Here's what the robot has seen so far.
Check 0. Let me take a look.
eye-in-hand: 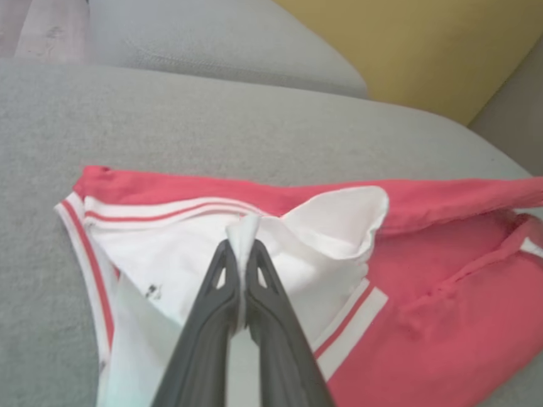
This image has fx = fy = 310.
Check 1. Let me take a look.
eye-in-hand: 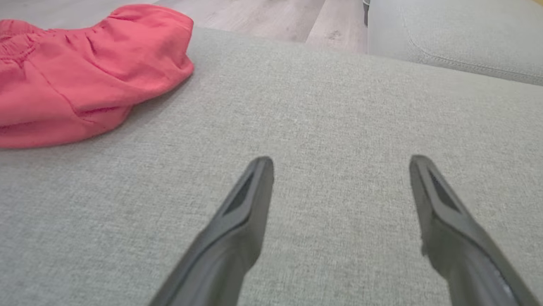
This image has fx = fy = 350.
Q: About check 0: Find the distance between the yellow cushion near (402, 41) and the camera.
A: roughly 73.8 cm
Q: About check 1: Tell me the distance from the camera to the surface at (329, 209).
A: roughly 20.5 cm
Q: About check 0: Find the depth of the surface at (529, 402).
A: roughly 20.0 cm
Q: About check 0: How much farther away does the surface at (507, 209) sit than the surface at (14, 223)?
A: roughly 17.8 cm
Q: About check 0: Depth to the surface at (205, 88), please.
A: roughly 33.9 cm
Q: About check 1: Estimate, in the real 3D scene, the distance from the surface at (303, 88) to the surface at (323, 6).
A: roughly 179.4 cm
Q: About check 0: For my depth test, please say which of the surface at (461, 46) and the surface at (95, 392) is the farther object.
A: the surface at (461, 46)
